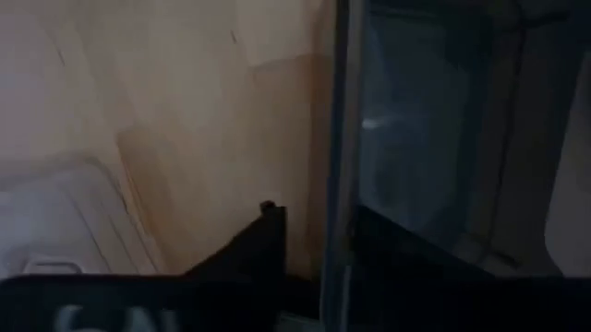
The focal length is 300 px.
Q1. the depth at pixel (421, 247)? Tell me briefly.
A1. The camera sees pixel (421, 247) at a depth of 7cm.

